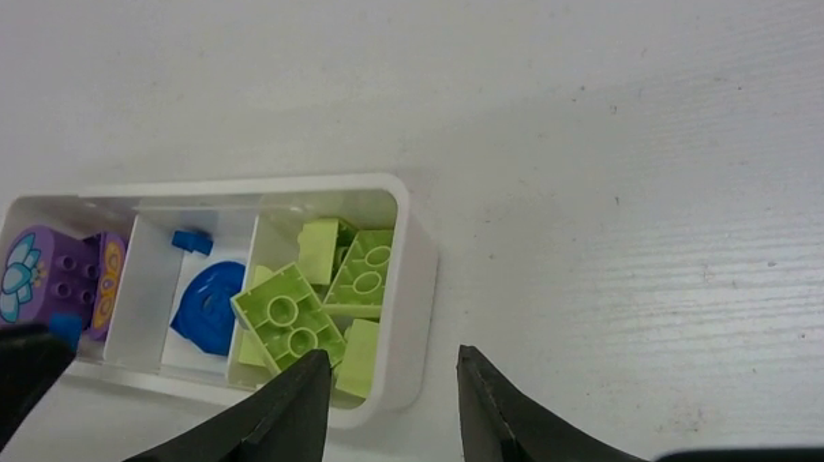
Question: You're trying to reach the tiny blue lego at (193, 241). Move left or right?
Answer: Left

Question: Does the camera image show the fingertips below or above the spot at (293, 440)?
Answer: Above

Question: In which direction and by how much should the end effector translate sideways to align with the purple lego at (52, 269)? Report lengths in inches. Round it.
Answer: 8 in left

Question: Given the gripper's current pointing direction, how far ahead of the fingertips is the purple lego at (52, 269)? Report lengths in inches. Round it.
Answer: 5 in

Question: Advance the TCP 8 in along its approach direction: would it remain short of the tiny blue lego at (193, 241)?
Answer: No

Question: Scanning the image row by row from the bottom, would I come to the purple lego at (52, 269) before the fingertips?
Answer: No

